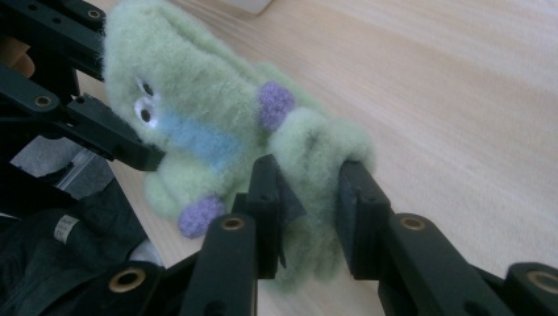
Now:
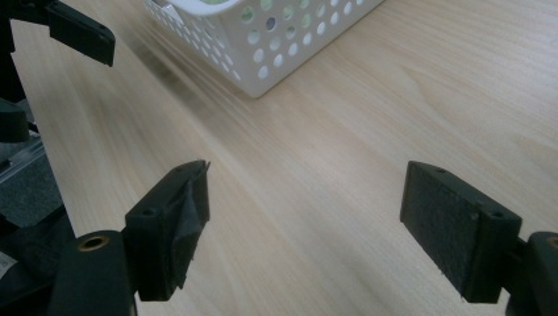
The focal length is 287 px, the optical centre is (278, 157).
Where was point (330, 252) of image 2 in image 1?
hidden
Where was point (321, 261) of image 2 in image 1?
hidden
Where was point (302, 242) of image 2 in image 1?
hidden
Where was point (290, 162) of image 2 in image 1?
[298, 63]
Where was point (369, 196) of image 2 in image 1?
[383, 75]
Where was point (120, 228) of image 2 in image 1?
hidden
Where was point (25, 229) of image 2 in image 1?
[84, 197]
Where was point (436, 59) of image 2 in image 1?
out of view
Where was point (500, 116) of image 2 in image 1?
out of view
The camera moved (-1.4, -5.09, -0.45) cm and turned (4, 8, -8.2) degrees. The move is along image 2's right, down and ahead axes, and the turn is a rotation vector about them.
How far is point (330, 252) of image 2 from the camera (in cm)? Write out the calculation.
Same point in image 1: hidden, so can't triangulate
Estimated depth ≈ 16.1 cm
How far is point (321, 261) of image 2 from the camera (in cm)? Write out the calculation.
Same point in image 1: hidden, so can't triangulate
Estimated depth ≈ 16.0 cm
